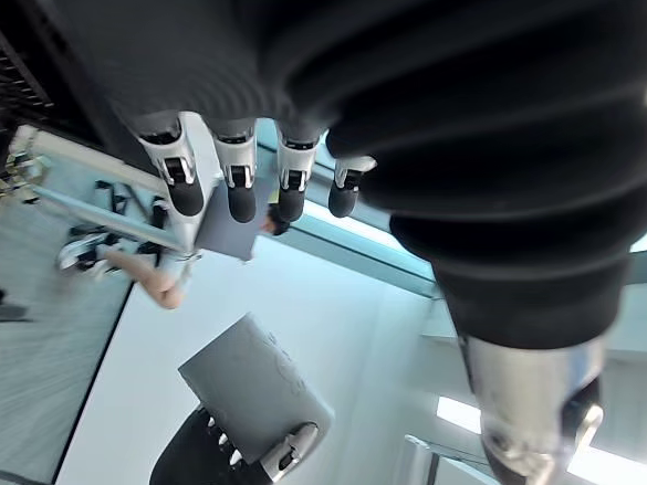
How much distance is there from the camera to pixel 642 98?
0.067m

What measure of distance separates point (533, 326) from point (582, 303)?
1.6cm

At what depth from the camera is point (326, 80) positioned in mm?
78

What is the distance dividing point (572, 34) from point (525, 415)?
0.160 m

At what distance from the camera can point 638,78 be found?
6.3 cm

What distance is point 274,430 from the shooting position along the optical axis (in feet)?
0.907

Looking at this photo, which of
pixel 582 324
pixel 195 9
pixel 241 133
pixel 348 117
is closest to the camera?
pixel 195 9

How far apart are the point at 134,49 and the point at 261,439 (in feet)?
0.944

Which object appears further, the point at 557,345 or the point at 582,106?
the point at 557,345

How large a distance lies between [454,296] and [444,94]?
7.6 centimetres

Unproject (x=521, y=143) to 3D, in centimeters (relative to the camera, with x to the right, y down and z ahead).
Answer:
(4.5, -2.3, 7.7)

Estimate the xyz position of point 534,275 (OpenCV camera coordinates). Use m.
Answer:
(0.059, 0.009, 0.094)

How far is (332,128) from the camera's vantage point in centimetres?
9.4

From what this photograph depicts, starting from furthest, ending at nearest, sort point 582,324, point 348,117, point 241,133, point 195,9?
point 241,133, point 582,324, point 348,117, point 195,9

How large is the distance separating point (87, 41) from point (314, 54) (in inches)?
1.69

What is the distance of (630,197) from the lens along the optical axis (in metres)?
0.078

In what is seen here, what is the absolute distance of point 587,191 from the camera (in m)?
0.073

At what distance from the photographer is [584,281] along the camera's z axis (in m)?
0.099

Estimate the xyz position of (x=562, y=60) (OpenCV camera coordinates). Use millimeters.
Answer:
(45, -34, 63)

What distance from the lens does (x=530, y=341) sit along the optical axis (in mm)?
118

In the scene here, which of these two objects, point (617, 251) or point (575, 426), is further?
point (575, 426)

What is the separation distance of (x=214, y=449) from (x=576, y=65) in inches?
13.25

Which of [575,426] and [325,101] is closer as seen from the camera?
[325,101]
